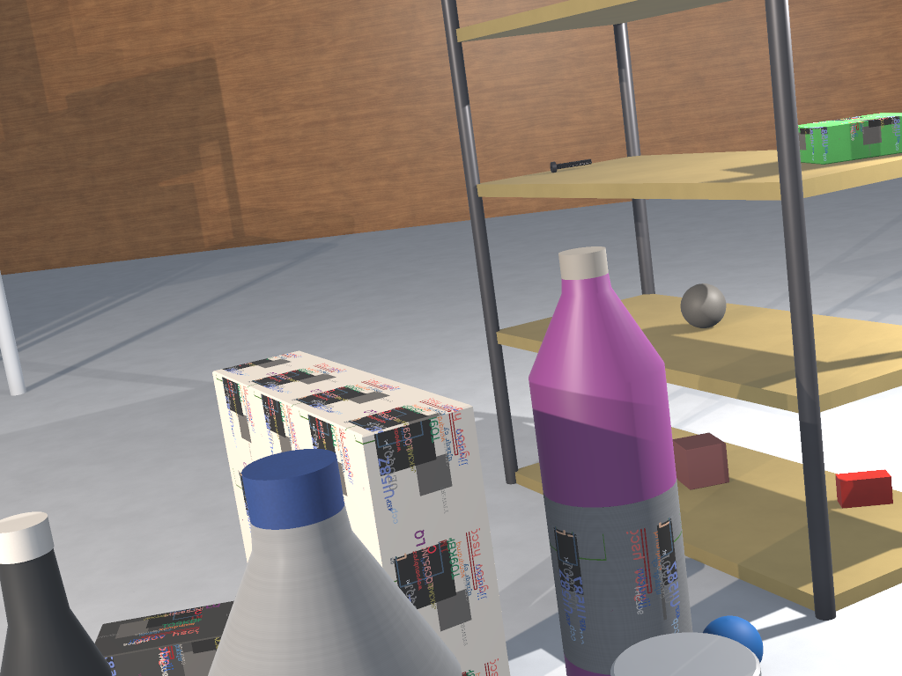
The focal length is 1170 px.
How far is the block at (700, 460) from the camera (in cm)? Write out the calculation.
Real size ≈ 5.2 cm
Opposite edges: (697, 435), (705, 487)
Size in the image = √((705 − 697)² + (487 − 435)²) = 53 px
Depth = focal length × real size ÷ size in the image = 1170 × 5.2 ÷ 53 = 114.8 cm
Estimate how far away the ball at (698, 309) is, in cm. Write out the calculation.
Real size ≈ 4.2 cm
Opposite edges: (687, 321), (719, 289)
Size in the image = √((719 − 687)² + (321 − 289)²) = 45 px
Depth = focal length × real size ÷ size in the image = 1170 × 4.2 ÷ 45 = 109.2 cm
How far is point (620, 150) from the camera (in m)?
3.948
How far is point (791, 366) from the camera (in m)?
0.937
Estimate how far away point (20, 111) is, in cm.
435.0
